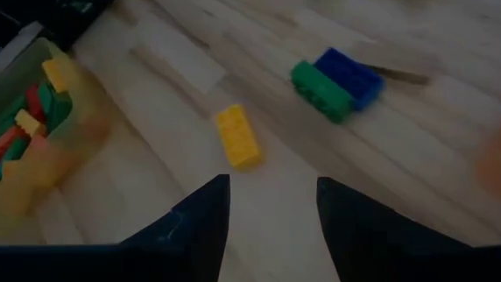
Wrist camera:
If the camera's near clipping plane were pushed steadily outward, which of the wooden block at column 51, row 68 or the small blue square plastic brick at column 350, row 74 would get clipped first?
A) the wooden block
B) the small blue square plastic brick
B
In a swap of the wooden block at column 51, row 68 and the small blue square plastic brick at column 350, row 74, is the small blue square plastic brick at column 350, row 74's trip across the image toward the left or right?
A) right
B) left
B
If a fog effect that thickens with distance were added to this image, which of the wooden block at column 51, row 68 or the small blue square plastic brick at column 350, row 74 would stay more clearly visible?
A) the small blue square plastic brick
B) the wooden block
A
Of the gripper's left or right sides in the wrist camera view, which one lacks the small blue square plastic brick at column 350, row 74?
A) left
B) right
A
